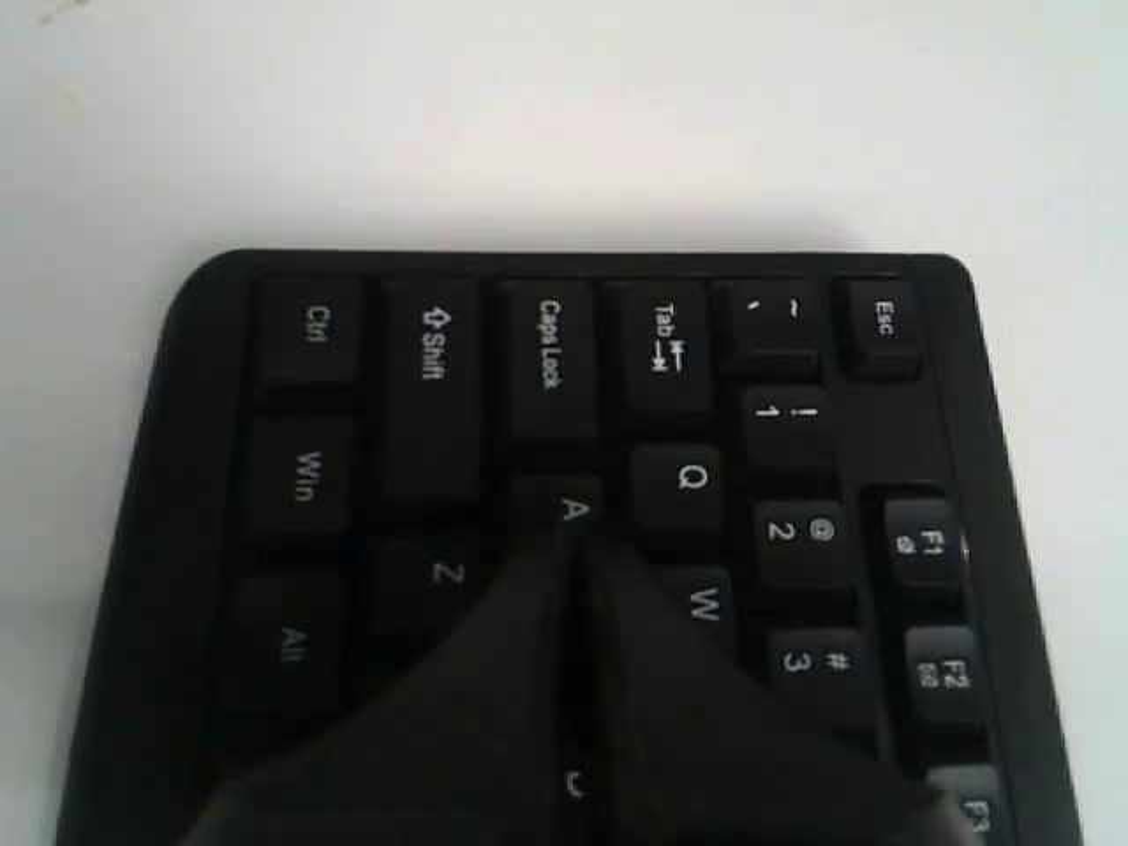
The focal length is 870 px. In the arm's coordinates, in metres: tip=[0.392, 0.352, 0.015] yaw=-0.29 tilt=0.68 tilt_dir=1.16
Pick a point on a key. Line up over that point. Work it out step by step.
Key: pixel (568, 503)
Spot straight below the gripper: (554, 638)
Gap right in the image ≈ 0.000 m
Gap up in the image ≈ 0.019 m
Image right, in the arm's axes = (cos(yaw), sin(yaw)) = (cos(-0.29), sin(-0.29)) = (0.958, -0.286)
Image up, in the arm's axes = (-sin(yaw), cos(yaw)) = (0.286, 0.958)
Move = gap right × image right + gap up × image up = 0.000 × (0.958, -0.286) + 0.019 × (0.286, 0.958) = (0.005, 0.018) m
Goal = tip + move = (0.392, 0.352) + (0.005, 0.018) = (0.397, 0.370) m
Distance to move = √(0.005² + 0.018²) = 0.019 m
Lined up before the move (within 0.02 m)? 0.019 < 0.02, so yes
